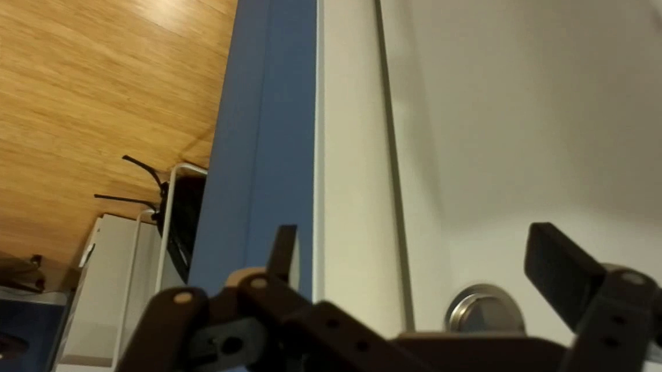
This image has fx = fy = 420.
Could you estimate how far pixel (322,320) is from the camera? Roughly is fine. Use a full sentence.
The distance between the lens and pixel (322,320) is 9 cm.
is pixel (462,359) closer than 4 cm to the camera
Nope
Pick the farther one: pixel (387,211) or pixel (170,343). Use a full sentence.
When pixel (387,211) and pixel (170,343) are compared by camera distance, the farther is pixel (387,211).
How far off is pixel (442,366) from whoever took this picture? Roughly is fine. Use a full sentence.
The range from the camera to pixel (442,366) is 9 cm.
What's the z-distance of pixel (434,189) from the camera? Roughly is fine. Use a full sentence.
The depth of pixel (434,189) is 36 cm.
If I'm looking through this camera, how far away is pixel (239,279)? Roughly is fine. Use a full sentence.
Pixel (239,279) sits 12 cm from the camera.
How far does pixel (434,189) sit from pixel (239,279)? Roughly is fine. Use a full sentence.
The 3D distance between pixel (239,279) and pixel (434,189) comes to 27 cm.
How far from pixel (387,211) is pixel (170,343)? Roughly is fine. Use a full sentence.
The straight-line distance between pixel (170,343) and pixel (387,211) is 32 cm.
